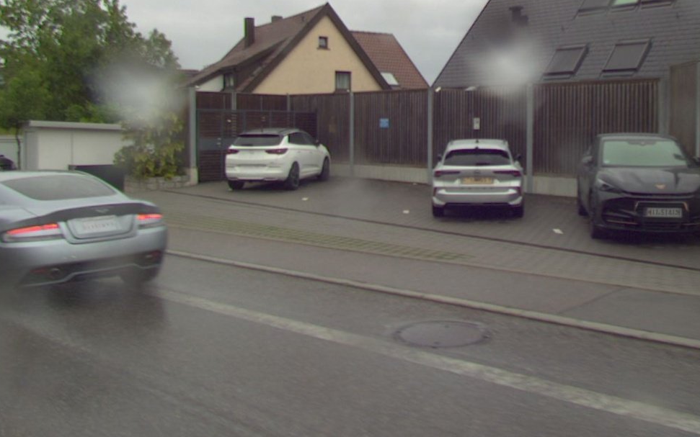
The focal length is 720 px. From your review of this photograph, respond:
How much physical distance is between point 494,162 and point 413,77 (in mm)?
32196

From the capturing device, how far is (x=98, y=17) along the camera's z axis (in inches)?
1702

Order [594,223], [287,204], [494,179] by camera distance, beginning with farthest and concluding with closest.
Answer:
1. [287,204]
2. [494,179]
3. [594,223]

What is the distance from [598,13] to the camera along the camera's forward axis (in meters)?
27.5

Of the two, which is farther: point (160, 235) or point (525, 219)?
point (525, 219)

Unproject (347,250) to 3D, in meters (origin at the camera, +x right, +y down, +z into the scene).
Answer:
(-0.01, 0.42, 9.98)

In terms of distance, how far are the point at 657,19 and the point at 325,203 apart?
628 inches

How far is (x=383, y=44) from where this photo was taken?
46108 mm

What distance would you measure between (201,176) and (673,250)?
596 inches

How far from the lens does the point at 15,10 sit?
143 feet

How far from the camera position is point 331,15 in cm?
3850

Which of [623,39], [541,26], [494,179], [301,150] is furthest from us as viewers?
[541,26]

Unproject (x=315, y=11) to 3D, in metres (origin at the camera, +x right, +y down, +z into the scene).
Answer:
(-1.92, -11.19, 39.42)

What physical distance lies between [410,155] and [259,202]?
5419mm

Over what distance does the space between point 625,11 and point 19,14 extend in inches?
1377

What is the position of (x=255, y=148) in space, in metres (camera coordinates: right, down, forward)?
(-2.43, -1.79, 18.97)

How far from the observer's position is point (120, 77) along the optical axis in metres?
36.2

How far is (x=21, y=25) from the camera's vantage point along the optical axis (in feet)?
147

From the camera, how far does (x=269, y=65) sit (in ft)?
124

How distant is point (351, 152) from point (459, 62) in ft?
35.3

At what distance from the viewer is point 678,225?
32.4 ft

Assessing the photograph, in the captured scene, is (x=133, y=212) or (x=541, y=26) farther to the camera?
(x=541, y=26)

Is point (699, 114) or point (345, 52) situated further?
point (345, 52)
